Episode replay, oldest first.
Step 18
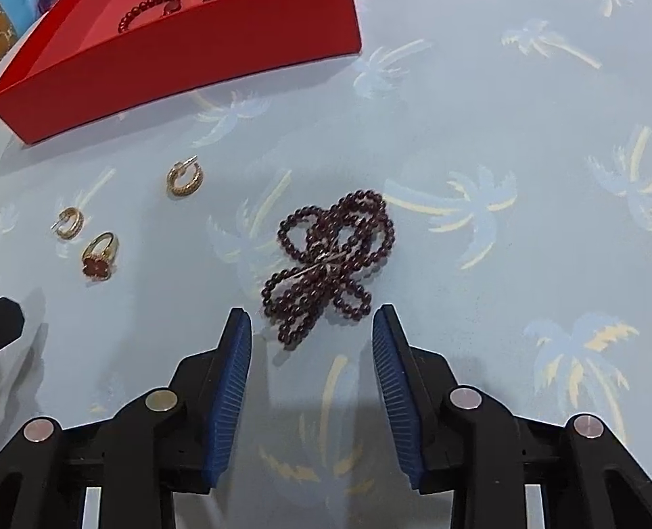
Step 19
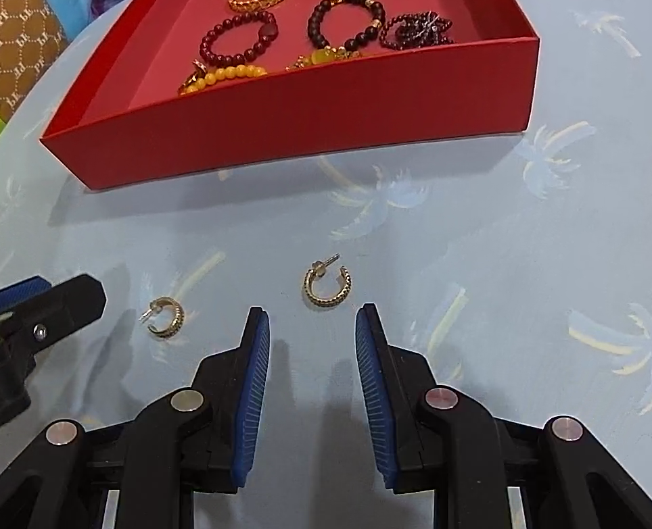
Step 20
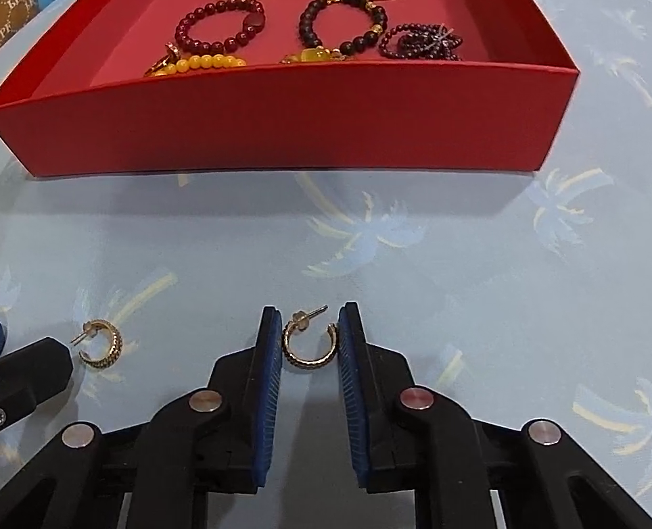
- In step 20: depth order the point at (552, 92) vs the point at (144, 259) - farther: the point at (144, 259)
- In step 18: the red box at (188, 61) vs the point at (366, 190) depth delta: 36 mm
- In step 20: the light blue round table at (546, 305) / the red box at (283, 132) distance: 108 mm
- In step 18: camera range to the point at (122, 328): 156 mm
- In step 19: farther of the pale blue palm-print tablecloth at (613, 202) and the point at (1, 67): the point at (1, 67)
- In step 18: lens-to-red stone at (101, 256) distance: 171 mm
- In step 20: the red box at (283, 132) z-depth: 141 mm
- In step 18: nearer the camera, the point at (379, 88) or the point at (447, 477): the point at (447, 477)
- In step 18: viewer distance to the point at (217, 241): 164 mm
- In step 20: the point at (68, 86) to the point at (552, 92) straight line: 236 mm
